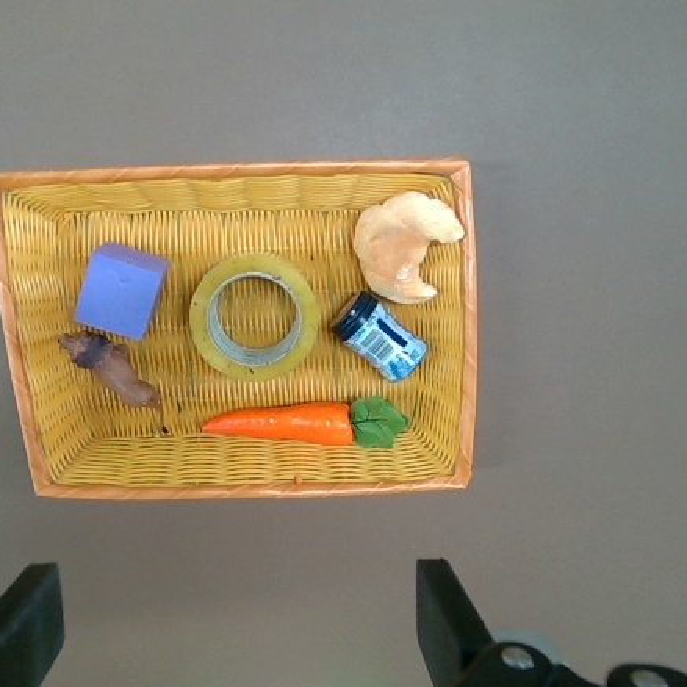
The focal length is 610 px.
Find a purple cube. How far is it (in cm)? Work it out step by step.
Pixel: (119, 291)
Endpoints: (107, 332), (132, 250)
Span in pixels = sqrt((132 - 107)^2 + (332 - 250)^2) = 86 px
Physical span: about 7.4 cm
Distance = focal length * physical span / span in pixels = 610 * 7.4 / 86 = 52.5 cm
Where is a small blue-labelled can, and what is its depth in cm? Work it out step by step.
Pixel: (381, 334)
Endpoints: (346, 308), (413, 370)
Span in pixels = sqrt((413 - 346)^2 + (370 - 308)^2) = 91 px
Physical span: about 7.9 cm
Distance = focal length * physical span / span in pixels = 610 * 7.9 / 91 = 53.0 cm
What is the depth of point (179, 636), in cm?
63.8
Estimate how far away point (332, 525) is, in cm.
61.0
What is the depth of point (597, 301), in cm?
55.9
